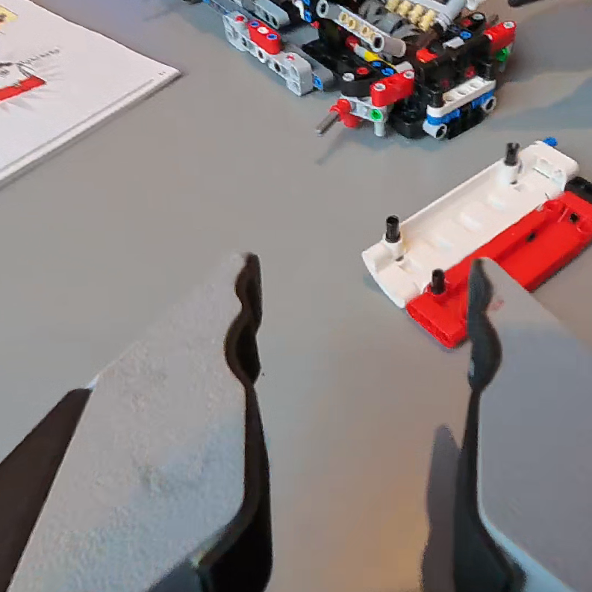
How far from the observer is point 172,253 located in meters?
0.250

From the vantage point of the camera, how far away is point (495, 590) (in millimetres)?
67

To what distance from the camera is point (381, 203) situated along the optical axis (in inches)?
10.06

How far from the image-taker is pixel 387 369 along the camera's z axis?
20.3 cm

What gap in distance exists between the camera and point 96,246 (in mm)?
256

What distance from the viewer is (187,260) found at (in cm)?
24.6
